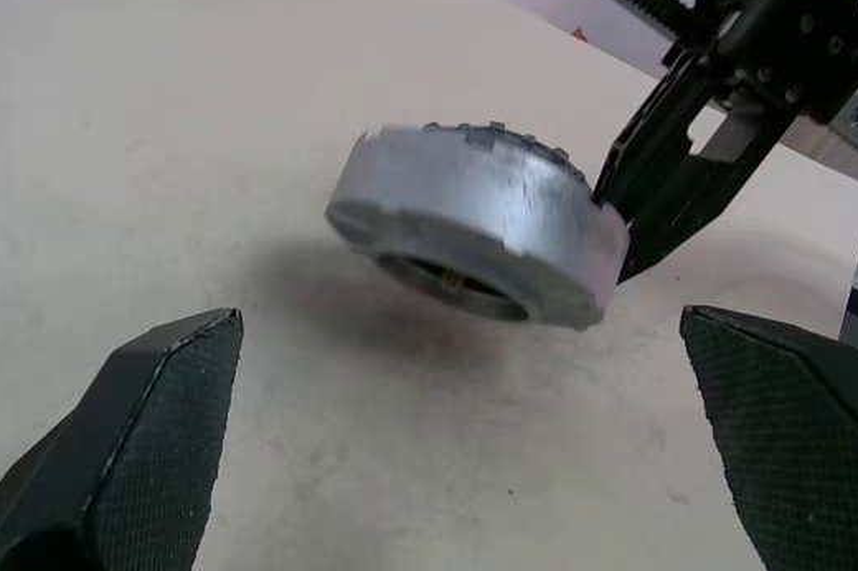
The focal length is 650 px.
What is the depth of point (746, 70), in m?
0.182
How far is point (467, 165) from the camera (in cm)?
17.2
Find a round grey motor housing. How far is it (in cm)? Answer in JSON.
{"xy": [482, 217], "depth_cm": 16.7}
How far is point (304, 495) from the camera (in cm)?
18.0
